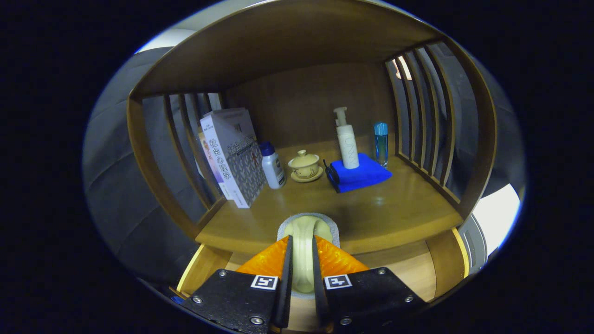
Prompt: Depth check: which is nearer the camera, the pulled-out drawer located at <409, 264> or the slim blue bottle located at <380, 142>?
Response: The pulled-out drawer.

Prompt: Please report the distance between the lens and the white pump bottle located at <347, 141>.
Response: 14.1 inches.

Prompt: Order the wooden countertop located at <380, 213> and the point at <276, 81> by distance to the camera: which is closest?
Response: The wooden countertop located at <380, 213>.

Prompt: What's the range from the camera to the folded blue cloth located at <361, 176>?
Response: 12.9 inches.

